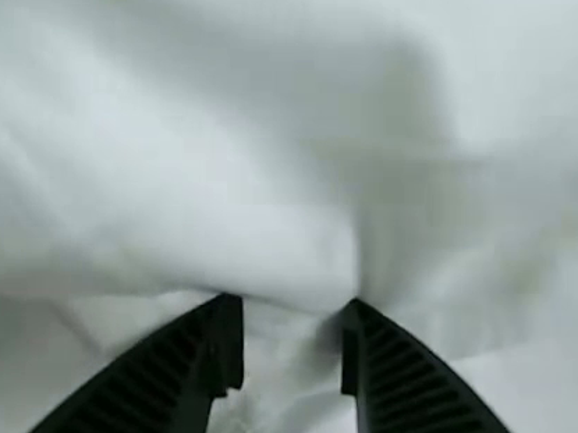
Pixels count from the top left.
What's the camera-distance offset of the spot at <222, 382> beyond the spot at <390, 423> in cm? Leave out the unit.
3.0
